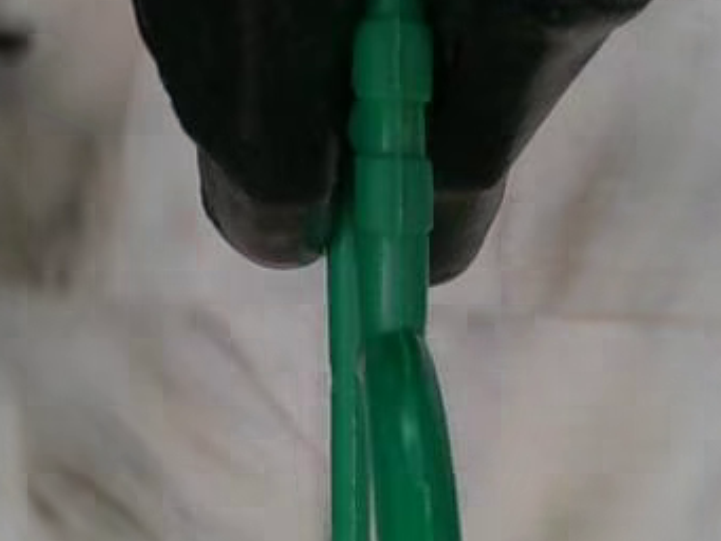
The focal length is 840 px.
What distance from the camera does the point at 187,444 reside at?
0.787 metres

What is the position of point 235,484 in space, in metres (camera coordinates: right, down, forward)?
(-0.120, 0.206, 0.787)

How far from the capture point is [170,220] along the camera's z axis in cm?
74.9

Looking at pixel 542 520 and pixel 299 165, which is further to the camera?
pixel 542 520

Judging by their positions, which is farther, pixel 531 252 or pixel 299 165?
pixel 531 252

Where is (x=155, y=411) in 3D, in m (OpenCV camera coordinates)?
(-0.198, 0.135, 0.786)

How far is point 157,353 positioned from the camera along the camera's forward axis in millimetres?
775

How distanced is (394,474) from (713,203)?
0.662 metres

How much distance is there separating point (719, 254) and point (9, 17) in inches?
25.35

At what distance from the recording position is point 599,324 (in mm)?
695

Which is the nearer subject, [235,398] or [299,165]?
[299,165]

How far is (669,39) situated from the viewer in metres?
0.642

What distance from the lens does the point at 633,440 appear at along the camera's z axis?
712 mm

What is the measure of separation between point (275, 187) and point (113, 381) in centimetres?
75.9

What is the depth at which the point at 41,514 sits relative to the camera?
824 millimetres

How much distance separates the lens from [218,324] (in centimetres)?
75.8

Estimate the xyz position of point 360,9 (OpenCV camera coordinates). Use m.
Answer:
(0.000, -0.019, 0.063)

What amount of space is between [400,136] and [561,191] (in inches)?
24.83

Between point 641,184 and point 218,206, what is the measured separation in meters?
0.629

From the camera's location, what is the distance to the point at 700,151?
65.6 centimetres

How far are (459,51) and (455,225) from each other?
2.3cm
